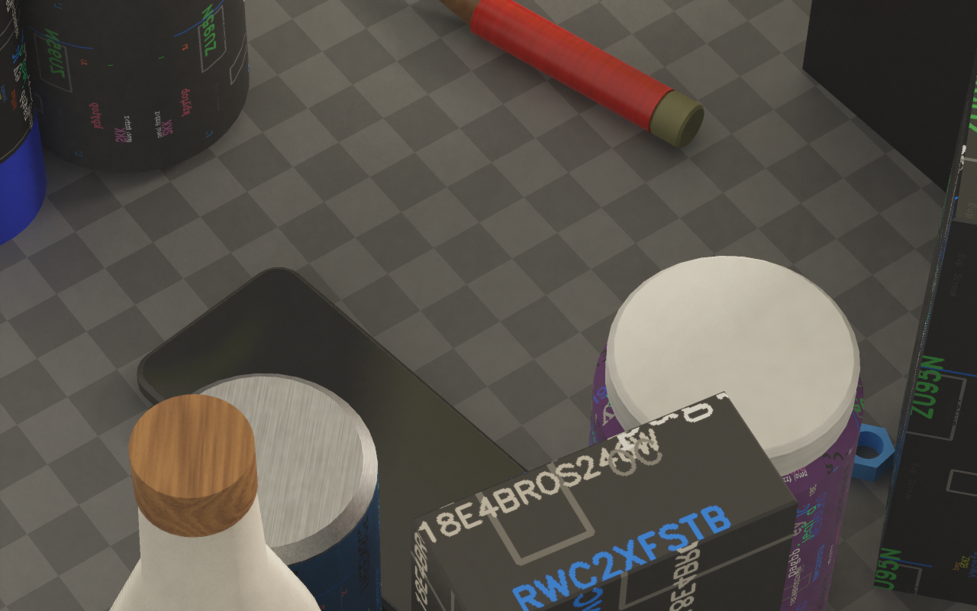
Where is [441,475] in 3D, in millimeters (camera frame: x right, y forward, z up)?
(-15, 1008, -55)

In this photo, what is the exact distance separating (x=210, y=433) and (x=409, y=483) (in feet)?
0.87

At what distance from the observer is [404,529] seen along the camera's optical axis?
3.267 feet

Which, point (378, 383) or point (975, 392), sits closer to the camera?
point (975, 392)

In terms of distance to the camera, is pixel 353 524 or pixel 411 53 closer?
pixel 353 524

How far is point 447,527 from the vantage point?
0.79 metres

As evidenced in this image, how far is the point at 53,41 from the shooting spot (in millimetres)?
1037

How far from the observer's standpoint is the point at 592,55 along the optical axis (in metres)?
1.11

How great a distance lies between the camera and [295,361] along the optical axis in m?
1.03

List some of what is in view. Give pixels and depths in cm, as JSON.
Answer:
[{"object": "nut", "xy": [881, 446], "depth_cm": 102.1}]

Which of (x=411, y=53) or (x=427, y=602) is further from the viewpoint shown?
(x=411, y=53)

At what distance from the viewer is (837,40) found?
43.21 inches

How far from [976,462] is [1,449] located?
0.32m

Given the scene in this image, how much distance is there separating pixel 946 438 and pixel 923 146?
0.19 m

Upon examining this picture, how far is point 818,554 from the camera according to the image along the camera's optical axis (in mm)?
922

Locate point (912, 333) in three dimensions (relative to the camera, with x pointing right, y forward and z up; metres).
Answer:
(0.143, 1.056, -0.009)

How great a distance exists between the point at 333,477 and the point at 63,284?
22.4cm

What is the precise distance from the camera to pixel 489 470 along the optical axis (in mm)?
1010
